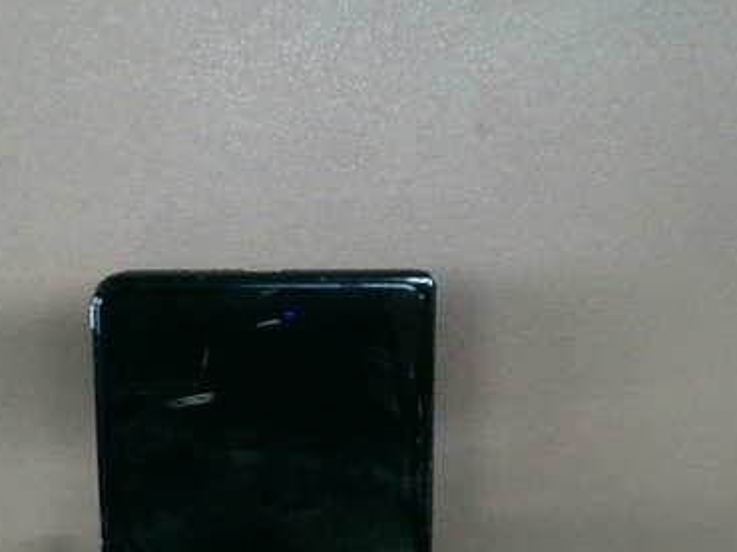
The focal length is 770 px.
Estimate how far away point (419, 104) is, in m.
0.160
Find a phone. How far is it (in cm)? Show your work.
Location: (265, 397)
Edges: (102, 524), (429, 524)
Apparent size = 429 - 102 = 327 px
Real size: about 6.9 cm
Distance from the camera = focal length * real size / apparent size = 770 * 6.9 / 327 = 16.2 cm
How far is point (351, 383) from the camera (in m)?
0.159
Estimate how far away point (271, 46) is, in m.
0.159
